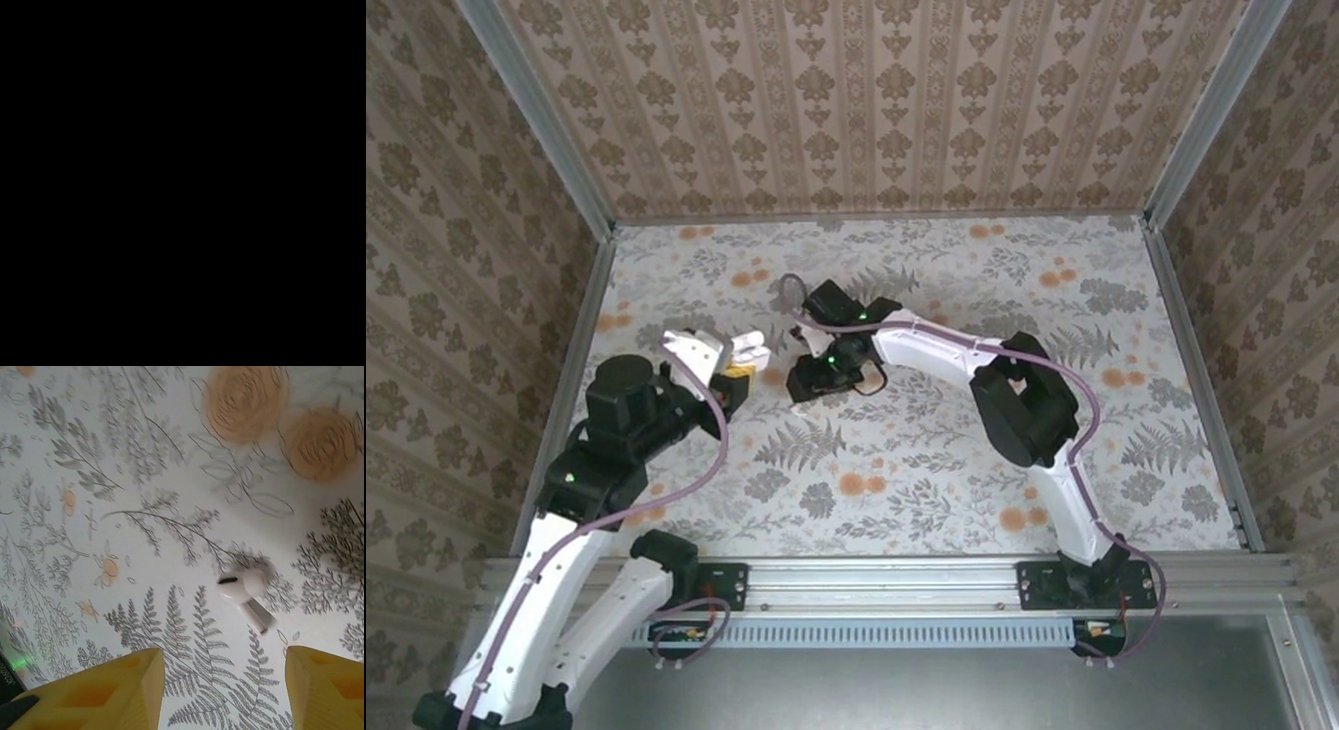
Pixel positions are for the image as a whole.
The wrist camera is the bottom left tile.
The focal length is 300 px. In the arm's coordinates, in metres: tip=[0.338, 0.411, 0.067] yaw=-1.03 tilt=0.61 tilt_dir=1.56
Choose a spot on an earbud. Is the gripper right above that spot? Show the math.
Earbud: pixel (241, 587)
Going straight down, the gripper lands at: (279, 612)
Offset right in the picture ≈ -0.014 m
Offset up in the picture ≈ 0.012 m
Picture right, in the arm's axes = (cos(yaw), sin(yaw)) = (cos(-1.03), sin(-1.03)) = (0.515, -0.857)
Picture up, in the arm's axes = (-sin(yaw), cos(yaw)) = (0.857, 0.515)
Move = offset right × picture right + offset up × picture up = -0.014 × (0.515, -0.857) + 0.012 × (0.857, 0.515) = (0.003, 0.018) m
Target = tip + move = (0.338, 0.411) + (0.003, 0.018) = (0.341, 0.429) m
Length of the move = √(0.003² + 0.018²) = 0.018 m
Lined up (within 0.02 m)? 0.018 < 0.02, so yes
